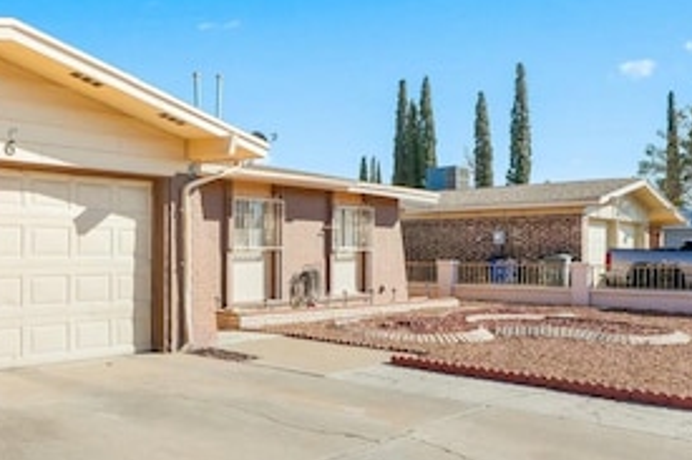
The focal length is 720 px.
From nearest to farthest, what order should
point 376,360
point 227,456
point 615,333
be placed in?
1. point 227,456
2. point 376,360
3. point 615,333

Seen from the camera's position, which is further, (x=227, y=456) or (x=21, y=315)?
(x=21, y=315)

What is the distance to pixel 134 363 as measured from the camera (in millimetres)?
9176

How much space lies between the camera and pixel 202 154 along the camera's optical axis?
34.9ft

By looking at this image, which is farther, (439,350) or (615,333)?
(615,333)

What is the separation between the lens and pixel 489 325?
1513cm

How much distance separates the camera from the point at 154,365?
29.8 feet

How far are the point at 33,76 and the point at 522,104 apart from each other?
139 feet

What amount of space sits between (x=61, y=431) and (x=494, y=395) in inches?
193

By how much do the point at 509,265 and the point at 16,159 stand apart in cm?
1724

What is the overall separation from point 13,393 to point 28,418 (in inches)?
43.8

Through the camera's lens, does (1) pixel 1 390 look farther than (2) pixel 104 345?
No

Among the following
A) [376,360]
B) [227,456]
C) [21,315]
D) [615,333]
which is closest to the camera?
[227,456]

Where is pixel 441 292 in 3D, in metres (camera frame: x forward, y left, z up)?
(22.97, -2.71, -1.99)

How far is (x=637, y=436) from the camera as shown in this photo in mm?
7045

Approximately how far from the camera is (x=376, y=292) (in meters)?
19.5

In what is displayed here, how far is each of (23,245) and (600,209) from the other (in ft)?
67.6

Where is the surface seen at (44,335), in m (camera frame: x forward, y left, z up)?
(8.66, 3.90, -1.35)

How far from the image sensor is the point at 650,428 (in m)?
7.40

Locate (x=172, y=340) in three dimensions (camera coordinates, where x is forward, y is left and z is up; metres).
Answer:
(10.25, 2.56, -1.63)

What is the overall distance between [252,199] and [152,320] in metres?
6.18

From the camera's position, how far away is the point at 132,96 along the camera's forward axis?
30.4 ft

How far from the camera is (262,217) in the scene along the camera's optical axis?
16.4m
